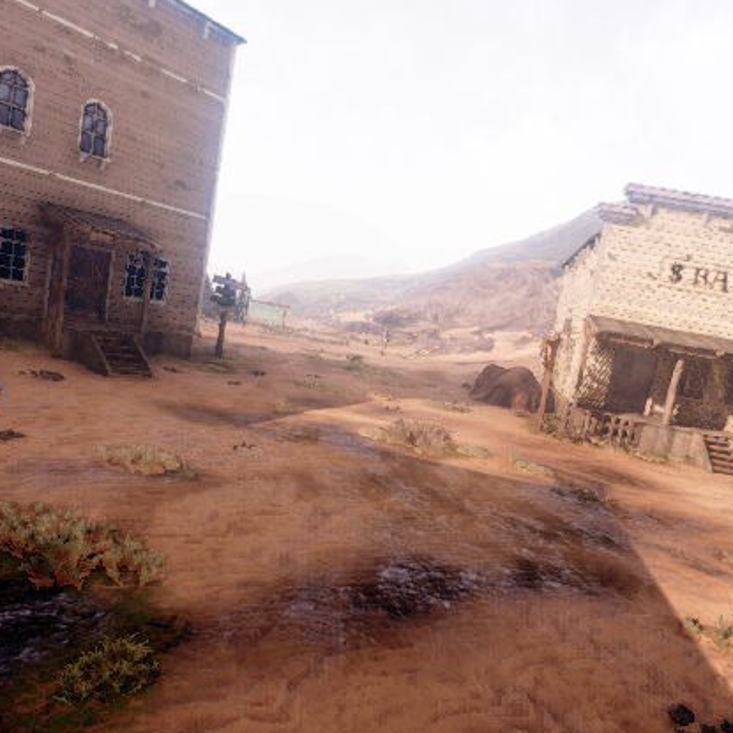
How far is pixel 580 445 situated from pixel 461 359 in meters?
25.7

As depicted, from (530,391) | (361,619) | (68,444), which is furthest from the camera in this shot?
(530,391)

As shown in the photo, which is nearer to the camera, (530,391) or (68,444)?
(68,444)

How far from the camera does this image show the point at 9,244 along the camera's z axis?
17980 millimetres

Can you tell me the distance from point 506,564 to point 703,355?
45.0 ft

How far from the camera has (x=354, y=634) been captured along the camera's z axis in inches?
203

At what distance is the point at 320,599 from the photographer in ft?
18.8

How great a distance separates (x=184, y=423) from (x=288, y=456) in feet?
8.82

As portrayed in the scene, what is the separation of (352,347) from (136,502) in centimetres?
3617

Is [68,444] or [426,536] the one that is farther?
[68,444]

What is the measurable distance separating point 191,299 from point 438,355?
92.8ft

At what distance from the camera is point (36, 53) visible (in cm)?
1666

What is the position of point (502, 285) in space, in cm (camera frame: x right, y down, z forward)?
(1424, -829, 5718)

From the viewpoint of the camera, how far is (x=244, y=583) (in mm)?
5914

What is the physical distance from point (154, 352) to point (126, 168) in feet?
19.2

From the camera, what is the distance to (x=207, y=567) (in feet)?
20.1

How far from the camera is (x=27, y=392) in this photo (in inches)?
497

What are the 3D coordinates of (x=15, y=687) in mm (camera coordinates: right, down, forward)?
(-2337, 2188, 4117)

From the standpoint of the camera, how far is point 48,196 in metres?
17.5

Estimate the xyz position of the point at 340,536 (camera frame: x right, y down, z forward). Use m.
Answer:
(-0.30, 2.22, 7.40)

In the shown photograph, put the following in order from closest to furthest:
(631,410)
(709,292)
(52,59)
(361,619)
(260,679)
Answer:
(260,679) < (361,619) < (52,59) < (709,292) < (631,410)

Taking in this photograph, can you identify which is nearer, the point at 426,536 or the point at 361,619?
the point at 361,619

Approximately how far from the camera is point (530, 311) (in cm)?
5057
